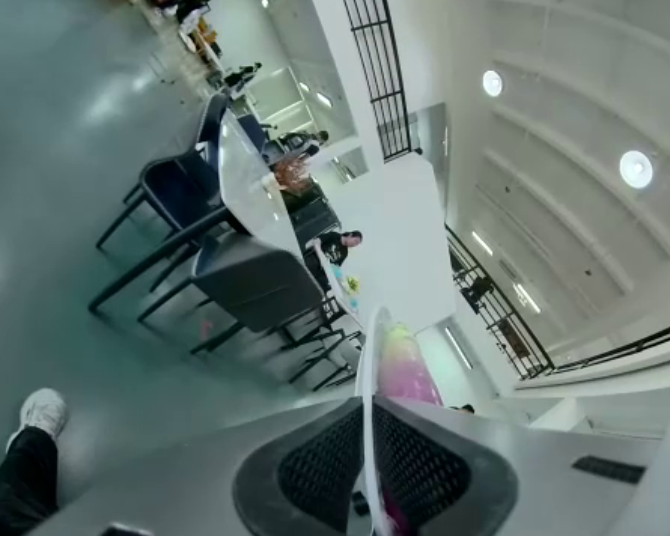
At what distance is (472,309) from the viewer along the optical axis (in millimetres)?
4490

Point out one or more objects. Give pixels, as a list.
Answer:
- eggplant [408, 363]
- plate [368, 401]

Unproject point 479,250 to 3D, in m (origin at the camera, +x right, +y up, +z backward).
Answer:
(4.943, 0.673, -6.932)

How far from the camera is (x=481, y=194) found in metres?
6.413

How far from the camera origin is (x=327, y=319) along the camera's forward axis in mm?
2353

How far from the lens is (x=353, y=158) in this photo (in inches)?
224.81

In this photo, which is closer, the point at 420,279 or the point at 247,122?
the point at 247,122

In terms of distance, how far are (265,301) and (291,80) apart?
24.842ft

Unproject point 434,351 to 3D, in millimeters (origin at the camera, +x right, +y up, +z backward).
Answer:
(2309, -1956, -4790)

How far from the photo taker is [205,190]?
48.06 inches

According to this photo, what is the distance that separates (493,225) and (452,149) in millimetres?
2774

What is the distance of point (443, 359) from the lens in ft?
15.328

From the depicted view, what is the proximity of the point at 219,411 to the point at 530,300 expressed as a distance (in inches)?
305.92

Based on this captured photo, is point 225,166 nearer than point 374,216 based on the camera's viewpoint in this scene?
Yes

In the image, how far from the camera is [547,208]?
4205mm

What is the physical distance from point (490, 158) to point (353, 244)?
18.736 ft

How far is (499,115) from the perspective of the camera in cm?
454.9

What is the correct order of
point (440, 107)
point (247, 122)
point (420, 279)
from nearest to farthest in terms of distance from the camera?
point (247, 122) < point (420, 279) < point (440, 107)
